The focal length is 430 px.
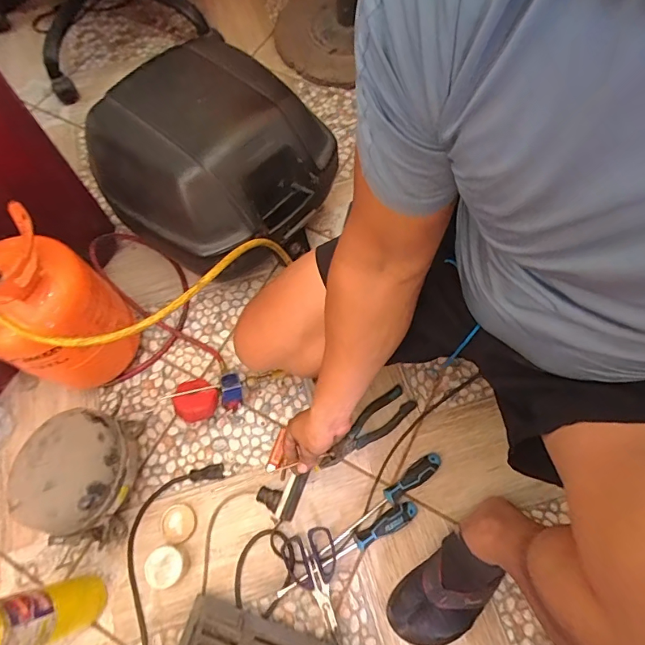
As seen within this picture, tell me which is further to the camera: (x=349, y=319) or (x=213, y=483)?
(x=213, y=483)

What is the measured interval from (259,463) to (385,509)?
0.227 m

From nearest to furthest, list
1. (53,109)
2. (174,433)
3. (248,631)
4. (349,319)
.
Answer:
(349,319) < (248,631) < (174,433) < (53,109)

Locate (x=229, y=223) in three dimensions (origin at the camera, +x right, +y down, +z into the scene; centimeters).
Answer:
(-15.4, -16.4, 71.8)

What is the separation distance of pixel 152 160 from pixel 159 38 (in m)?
0.797

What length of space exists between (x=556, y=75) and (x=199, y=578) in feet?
2.554

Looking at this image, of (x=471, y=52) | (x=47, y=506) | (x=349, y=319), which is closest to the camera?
(x=471, y=52)

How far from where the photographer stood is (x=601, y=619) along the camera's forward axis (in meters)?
0.328

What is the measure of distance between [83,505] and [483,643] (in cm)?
62.0

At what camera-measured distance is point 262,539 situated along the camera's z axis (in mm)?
703

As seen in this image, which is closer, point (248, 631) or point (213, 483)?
point (248, 631)

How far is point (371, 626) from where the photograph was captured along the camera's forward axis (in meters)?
0.659

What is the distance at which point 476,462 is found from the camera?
29.47 inches

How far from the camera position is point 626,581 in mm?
279

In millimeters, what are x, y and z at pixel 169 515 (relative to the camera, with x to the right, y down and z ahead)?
(-255, 322, 720)

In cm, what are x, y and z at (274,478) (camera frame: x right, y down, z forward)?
(-8.3, 27.0, 74.8)

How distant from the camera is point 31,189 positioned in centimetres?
70.4

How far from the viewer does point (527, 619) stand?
662 mm

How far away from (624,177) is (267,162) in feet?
1.885

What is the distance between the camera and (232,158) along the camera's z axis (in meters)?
0.686

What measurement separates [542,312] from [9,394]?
35.40 inches

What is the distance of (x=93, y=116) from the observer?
0.706m

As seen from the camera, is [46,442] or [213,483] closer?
[46,442]
